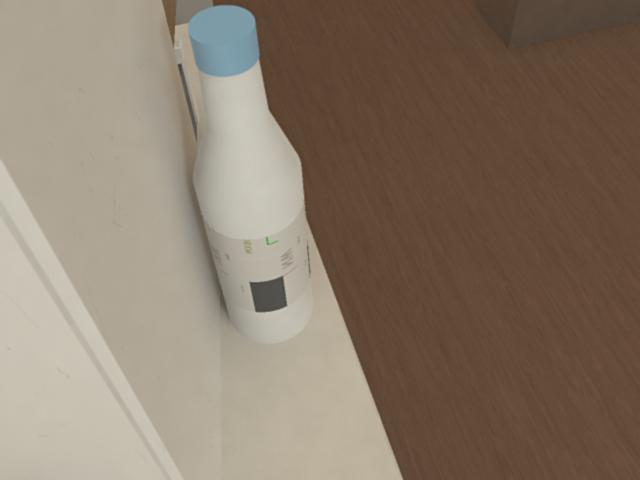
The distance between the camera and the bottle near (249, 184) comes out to 34.8 cm.
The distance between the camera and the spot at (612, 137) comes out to 162.6 cm.
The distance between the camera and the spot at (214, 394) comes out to 41.4 cm.
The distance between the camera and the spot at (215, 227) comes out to 37.6 cm.
